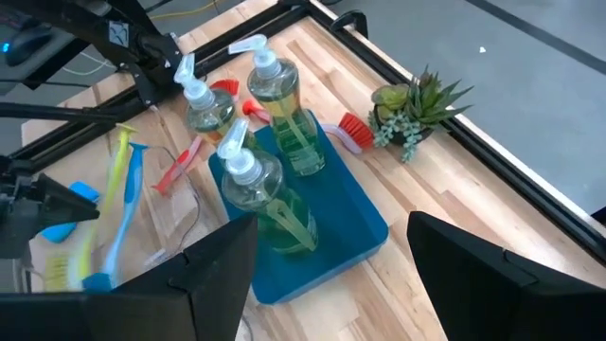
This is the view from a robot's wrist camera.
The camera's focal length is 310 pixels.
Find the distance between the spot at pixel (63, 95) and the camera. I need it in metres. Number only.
0.775
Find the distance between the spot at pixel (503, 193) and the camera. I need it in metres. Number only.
0.432
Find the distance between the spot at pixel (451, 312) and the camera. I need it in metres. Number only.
0.080
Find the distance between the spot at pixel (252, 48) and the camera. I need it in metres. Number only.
0.314
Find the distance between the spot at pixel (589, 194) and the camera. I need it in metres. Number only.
1.204
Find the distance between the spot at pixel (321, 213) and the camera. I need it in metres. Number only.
0.475
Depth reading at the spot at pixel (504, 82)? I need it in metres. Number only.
1.537
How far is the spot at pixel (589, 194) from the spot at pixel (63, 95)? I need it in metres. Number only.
1.821
